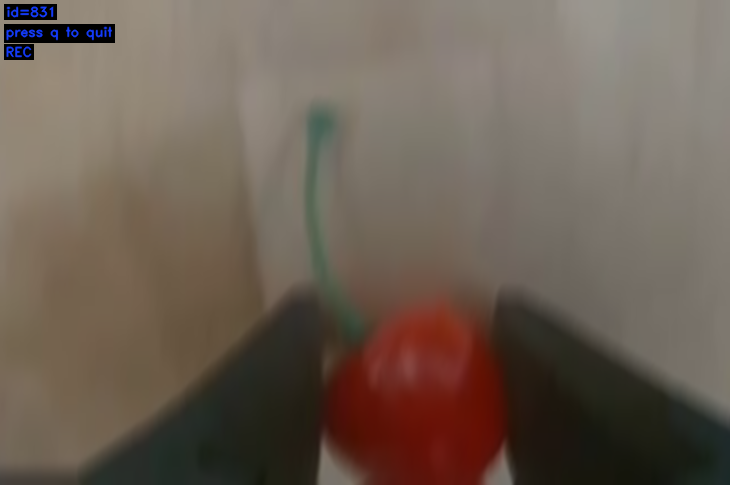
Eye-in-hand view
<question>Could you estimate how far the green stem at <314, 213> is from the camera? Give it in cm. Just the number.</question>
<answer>11.0</answer>
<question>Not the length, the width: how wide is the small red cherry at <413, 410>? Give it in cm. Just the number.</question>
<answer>2.5</answer>
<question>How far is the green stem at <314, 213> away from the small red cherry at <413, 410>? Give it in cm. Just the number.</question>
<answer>3.3</answer>
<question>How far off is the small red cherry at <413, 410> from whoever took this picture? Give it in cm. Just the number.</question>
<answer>9.5</answer>
